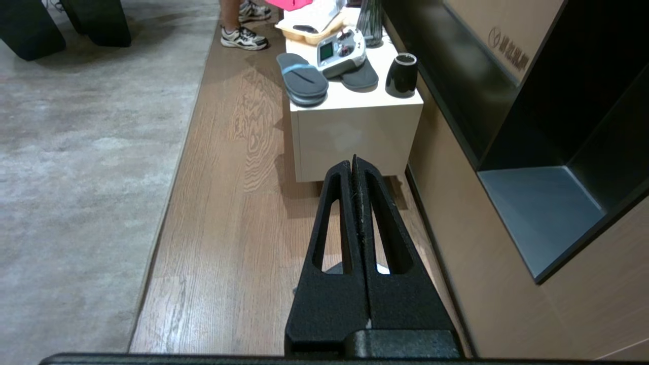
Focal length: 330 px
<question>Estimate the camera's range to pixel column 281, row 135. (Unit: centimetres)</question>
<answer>143.1 cm.</answer>
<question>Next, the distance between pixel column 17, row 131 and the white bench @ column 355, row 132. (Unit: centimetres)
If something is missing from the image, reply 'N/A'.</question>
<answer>147.6 cm.</answer>
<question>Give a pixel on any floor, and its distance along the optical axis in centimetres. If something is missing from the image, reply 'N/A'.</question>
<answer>column 223, row 213, 114.1 cm</answer>
